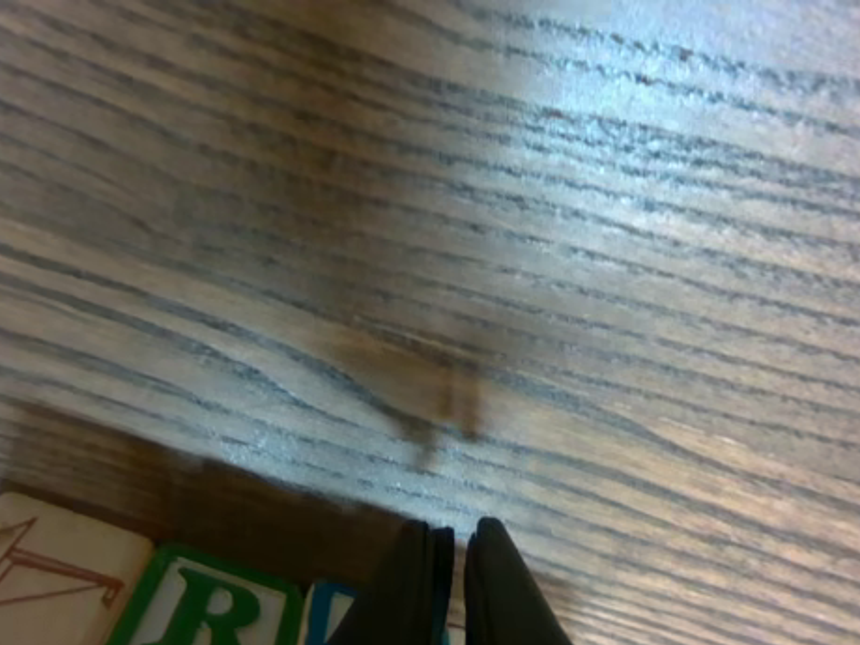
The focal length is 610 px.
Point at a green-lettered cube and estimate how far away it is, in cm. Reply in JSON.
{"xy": [214, 614], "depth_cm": 10.7}
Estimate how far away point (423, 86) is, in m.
0.09
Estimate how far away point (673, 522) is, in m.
0.12
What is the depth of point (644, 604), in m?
0.13
